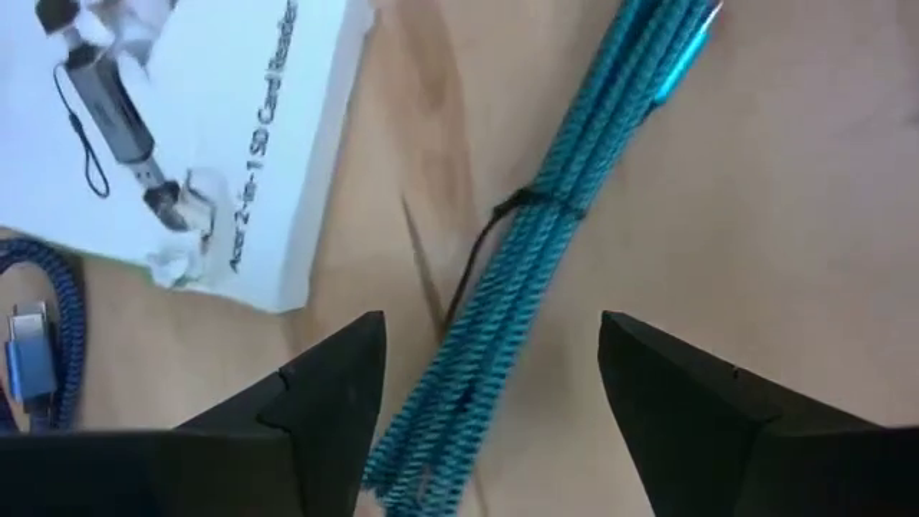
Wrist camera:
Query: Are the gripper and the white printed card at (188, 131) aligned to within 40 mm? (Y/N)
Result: N.
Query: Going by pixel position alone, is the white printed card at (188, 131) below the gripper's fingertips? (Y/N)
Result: N.
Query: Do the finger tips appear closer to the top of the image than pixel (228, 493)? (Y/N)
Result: Y.
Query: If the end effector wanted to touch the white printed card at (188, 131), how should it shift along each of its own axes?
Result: 79 mm to the left / 44 mm up / 26 mm forward.
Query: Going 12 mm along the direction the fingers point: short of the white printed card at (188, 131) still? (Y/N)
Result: Y.
